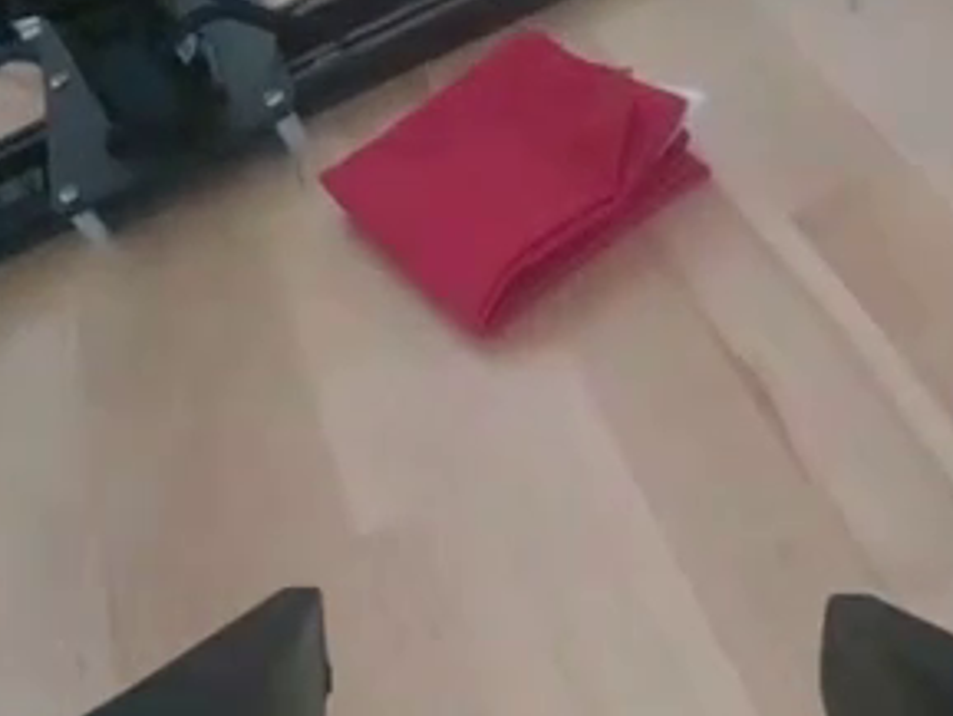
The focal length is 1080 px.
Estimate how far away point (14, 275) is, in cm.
52.5
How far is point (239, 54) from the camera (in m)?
0.512
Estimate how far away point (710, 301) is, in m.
0.379
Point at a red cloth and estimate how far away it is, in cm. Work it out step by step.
Pixel: (535, 160)
Opposite edges: (397, 262), (638, 83)
Span in pixels = sqrt((638 - 397)^2 + (262 - 83)^2) = 300 px
True span ≈ 11.2 cm
Depth = focal length * true span / span in pixels = 1080 * 11.2 / 300 = 40.3 cm
